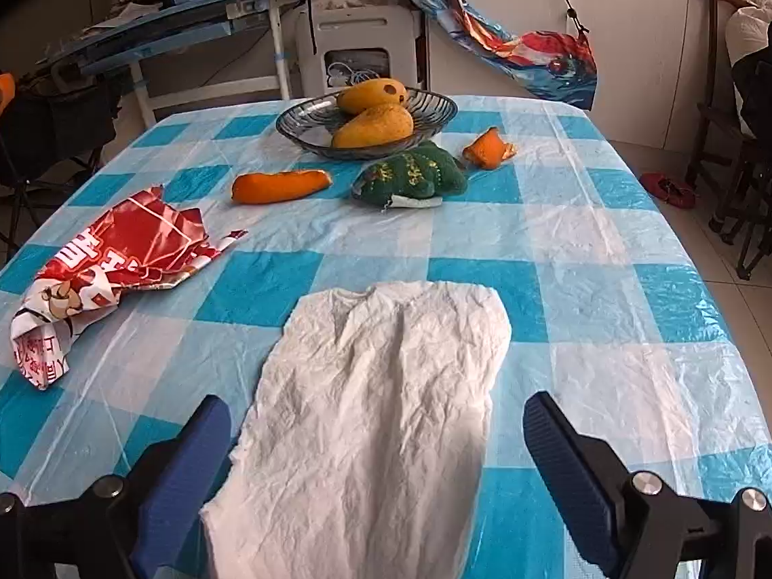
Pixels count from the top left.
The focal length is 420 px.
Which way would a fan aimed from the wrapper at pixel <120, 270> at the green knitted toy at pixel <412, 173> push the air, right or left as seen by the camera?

right

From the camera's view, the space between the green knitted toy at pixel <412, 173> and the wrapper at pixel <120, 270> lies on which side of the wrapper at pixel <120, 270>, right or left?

right

